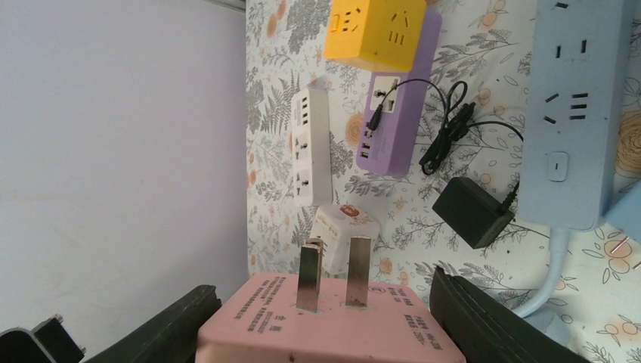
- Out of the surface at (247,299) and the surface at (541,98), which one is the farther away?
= surface at (541,98)
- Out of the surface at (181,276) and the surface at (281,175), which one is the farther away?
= surface at (181,276)
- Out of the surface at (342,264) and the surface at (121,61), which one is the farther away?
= surface at (121,61)
